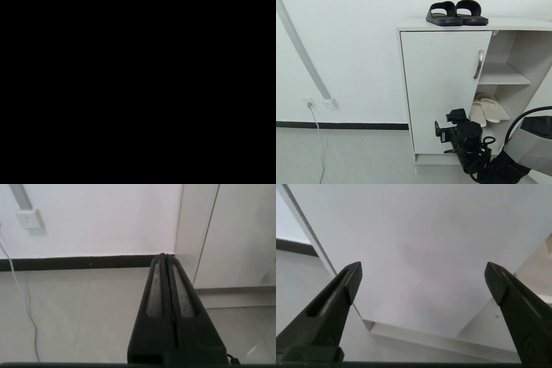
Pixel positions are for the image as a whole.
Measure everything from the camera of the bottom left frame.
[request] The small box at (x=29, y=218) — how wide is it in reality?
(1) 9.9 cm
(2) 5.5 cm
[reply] 2
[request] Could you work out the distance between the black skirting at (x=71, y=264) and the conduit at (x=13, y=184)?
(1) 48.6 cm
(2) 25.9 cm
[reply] 2
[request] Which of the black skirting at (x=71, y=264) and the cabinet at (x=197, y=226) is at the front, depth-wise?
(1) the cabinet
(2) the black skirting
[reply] 1
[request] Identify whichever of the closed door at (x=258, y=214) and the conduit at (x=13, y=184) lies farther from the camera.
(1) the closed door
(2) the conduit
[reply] 2
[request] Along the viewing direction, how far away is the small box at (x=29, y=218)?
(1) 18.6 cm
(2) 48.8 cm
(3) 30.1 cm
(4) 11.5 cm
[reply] 2
